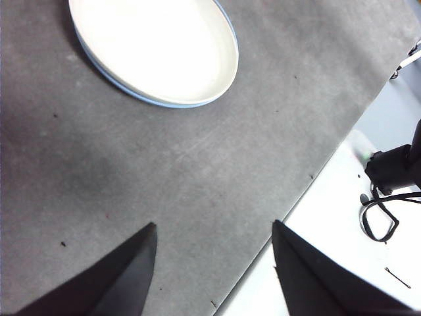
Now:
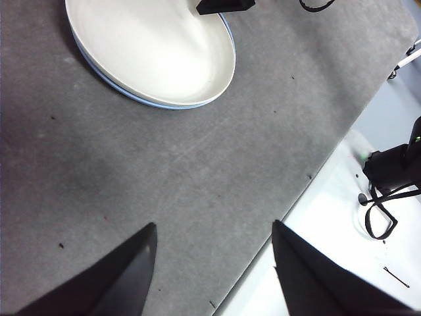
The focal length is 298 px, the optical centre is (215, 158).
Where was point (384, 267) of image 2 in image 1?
[385, 268]
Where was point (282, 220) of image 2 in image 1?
[283, 221]
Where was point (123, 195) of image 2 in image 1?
[125, 194]
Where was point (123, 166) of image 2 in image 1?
[126, 164]
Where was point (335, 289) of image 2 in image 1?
on the gripper
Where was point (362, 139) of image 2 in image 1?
[364, 139]
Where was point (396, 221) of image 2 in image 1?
[398, 221]
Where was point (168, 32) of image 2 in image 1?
[170, 30]
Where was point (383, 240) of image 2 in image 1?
[385, 242]
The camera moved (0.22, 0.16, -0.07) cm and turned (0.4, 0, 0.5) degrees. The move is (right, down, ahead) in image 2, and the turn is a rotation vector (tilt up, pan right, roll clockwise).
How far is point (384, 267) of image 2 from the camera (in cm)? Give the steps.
Match in image 1: (385, 268)
Lens distortion: small
Without the rotation = (385, 268) rotated by (-0.4, 0, -0.5) degrees = (386, 269)
Disparity in x = 386 - 384 = 2 px, too small to triangulate
Depth by eye ≈ 44.2 cm
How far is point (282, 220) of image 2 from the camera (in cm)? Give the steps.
Match in image 1: (283, 221)
Lens distortion: small
Without the rotation = (283, 221) rotated by (-0.4, 0, -0.5) degrees = (284, 223)
Disparity in y = 223 - 220 = 3 px, too small to triangulate
Depth by eye ≈ 38.5 cm
